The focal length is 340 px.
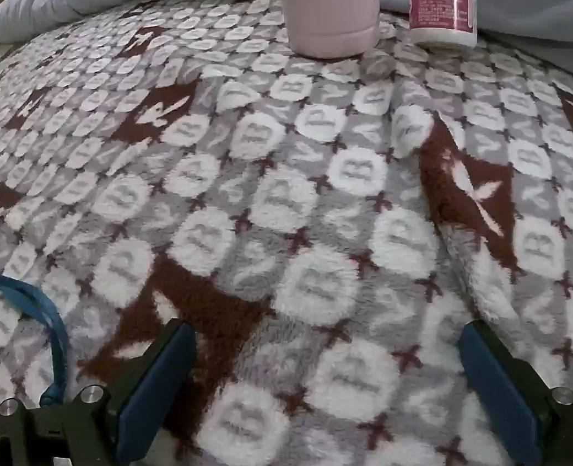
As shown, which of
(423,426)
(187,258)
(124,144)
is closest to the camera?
(423,426)

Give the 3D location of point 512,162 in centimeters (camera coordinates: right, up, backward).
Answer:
(10.9, 3.5, -13.6)

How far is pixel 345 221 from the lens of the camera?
0.413ft

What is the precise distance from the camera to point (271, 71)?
20.2 cm

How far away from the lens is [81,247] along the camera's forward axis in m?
0.137

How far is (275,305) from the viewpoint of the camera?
4.37 inches

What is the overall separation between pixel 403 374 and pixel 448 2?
0.218 metres

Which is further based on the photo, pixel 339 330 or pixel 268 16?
pixel 268 16

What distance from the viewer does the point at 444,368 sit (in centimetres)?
9.1

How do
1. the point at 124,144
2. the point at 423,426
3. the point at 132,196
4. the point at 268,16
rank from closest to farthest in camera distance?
1. the point at 423,426
2. the point at 132,196
3. the point at 124,144
4. the point at 268,16

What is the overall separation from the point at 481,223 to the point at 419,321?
45mm

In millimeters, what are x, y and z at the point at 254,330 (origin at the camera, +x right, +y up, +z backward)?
(-11, -31, -107)

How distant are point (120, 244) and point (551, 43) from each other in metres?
0.307

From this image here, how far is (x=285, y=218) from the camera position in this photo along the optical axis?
0.428 feet

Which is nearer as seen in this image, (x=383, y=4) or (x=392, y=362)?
(x=392, y=362)

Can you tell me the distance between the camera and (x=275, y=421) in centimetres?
8.7

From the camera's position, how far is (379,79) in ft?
0.580

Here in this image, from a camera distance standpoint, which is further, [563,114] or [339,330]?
[563,114]

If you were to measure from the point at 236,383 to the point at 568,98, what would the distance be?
260 mm

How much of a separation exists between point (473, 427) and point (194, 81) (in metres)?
0.233

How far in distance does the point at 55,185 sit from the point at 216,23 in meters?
0.213

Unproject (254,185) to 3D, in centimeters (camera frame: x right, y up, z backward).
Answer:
(-1.4, 2.0, -14.2)

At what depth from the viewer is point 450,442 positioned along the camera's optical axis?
0.248ft
